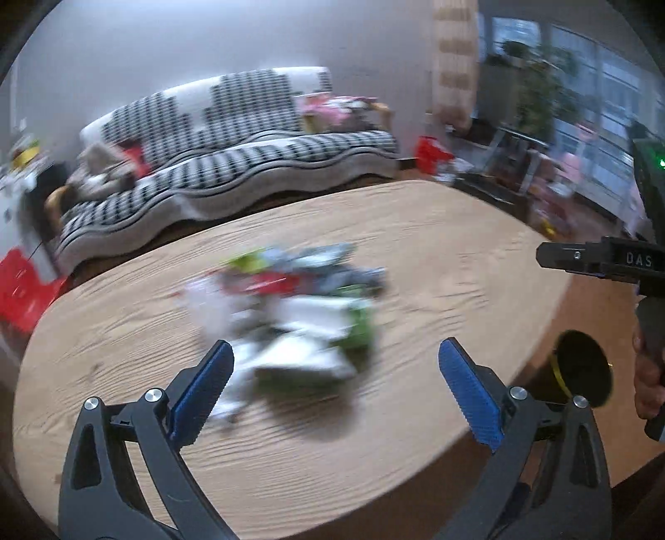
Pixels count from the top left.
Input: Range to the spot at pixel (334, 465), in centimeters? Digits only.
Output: 17.1
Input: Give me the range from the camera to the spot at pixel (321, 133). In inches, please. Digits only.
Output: 50.4
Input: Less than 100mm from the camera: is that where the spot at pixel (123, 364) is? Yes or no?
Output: No.
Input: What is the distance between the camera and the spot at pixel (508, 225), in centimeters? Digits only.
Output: 48.8
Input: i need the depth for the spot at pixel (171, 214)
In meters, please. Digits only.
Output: 0.781
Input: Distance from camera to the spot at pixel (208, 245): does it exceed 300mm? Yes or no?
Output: Yes.
